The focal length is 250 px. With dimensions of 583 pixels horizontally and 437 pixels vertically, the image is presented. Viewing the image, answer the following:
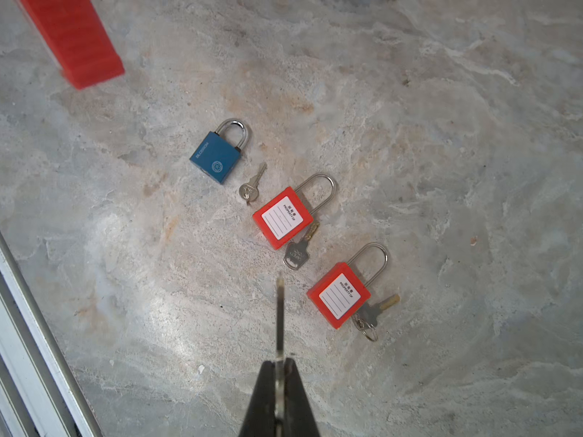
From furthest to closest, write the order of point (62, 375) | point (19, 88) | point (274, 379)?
1. point (19, 88)
2. point (62, 375)
3. point (274, 379)

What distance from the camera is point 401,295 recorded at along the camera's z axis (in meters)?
0.258

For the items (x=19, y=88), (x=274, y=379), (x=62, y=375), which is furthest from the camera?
(x=19, y=88)

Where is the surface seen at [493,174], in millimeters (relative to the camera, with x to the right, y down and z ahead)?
(220, -43, 292)

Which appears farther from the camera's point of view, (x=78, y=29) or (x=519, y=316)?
(x=519, y=316)

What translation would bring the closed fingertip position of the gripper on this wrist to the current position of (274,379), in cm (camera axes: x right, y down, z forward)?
(0.3, -0.8, -1.5)

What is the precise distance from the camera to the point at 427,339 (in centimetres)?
25.5

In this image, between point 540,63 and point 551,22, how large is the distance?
0.171 feet

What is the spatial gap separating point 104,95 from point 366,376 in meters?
0.376

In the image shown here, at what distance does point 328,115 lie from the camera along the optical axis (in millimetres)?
276

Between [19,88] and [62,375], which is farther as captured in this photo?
[19,88]

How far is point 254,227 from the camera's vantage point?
24.8cm

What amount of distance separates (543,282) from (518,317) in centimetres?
4.6

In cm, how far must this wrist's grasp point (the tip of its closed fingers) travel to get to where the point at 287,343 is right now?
15.6

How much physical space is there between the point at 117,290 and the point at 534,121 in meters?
0.479

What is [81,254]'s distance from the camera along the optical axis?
0.221 meters

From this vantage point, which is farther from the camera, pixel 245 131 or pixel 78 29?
pixel 245 131

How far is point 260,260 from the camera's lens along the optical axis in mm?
244

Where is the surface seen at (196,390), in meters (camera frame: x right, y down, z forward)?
(-0.090, 0.153, 0.217)

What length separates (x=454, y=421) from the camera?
247 millimetres

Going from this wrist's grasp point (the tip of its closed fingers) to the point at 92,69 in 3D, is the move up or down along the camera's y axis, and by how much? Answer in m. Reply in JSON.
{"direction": "up", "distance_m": 0.109}

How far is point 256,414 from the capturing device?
0.204 feet

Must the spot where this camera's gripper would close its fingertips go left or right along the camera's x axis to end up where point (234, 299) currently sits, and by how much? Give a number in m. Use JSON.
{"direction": "left", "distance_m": 0.048}

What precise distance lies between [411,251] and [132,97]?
32.7cm

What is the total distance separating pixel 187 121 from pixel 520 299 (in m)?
0.392

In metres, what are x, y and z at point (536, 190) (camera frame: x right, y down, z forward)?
(0.268, -0.028, 0.297)

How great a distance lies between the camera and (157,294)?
8.87 inches
